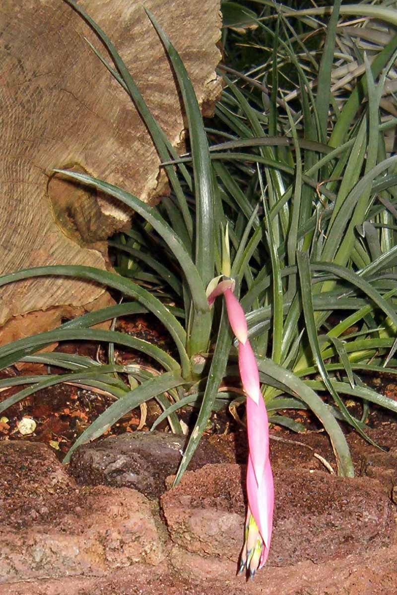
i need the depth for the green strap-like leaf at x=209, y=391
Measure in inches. approx. 29.0 in
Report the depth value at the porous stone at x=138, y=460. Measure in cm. approx. 77.9 cm
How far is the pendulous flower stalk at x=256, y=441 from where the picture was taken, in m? approx. 0.601 m
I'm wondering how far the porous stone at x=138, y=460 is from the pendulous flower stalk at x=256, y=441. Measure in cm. approx. 20.2 cm
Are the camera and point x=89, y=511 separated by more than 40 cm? yes
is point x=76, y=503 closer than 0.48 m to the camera no
